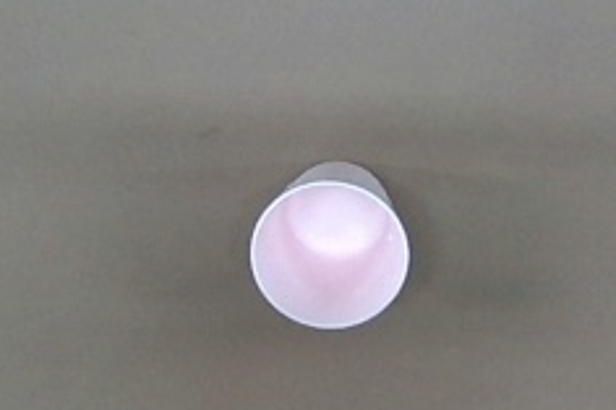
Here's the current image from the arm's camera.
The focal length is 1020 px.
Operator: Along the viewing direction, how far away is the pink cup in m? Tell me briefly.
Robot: The camera sees the pink cup at a depth of 0.549 m.
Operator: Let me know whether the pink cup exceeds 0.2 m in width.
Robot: No.
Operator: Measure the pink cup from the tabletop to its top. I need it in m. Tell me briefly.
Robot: The pink cup stands 0.065 m high.
